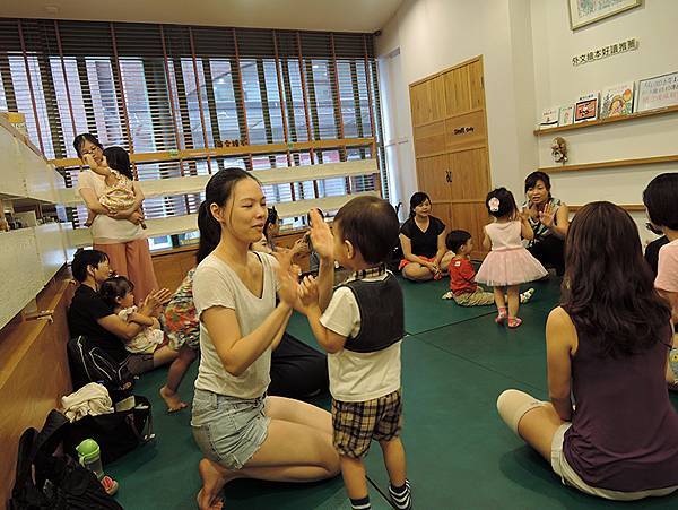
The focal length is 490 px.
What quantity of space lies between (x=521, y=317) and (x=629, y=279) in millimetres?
2321

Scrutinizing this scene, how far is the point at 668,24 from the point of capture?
408 cm

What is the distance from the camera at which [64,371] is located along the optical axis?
2.63 meters

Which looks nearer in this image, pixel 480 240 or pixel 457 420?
pixel 457 420

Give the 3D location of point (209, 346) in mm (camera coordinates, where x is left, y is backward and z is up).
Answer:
(461, -1749, -326)

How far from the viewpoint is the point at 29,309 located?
2357 mm

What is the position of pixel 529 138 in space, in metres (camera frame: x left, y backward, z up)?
(-2.10, -5.43, 1.29)

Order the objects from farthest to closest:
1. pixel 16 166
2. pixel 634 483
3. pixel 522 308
pixel 522 308 > pixel 16 166 > pixel 634 483

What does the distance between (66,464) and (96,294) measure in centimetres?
169

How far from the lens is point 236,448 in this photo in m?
1.73

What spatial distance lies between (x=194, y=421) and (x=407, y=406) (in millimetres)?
1186

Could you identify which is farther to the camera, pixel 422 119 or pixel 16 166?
pixel 422 119

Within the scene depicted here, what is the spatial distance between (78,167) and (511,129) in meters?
5.01

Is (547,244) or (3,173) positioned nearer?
(3,173)

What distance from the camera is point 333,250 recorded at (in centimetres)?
159

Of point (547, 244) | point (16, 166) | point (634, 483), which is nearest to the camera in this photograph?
point (634, 483)

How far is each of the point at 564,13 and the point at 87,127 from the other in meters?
5.51

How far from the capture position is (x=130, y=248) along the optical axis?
4.14 metres

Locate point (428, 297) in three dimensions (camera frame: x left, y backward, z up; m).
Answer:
(-0.85, -4.66, -0.41)

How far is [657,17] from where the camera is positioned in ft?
13.6

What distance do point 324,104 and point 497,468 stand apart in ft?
20.6

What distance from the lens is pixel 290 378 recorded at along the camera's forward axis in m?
2.63

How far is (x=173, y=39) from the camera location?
21.0 ft
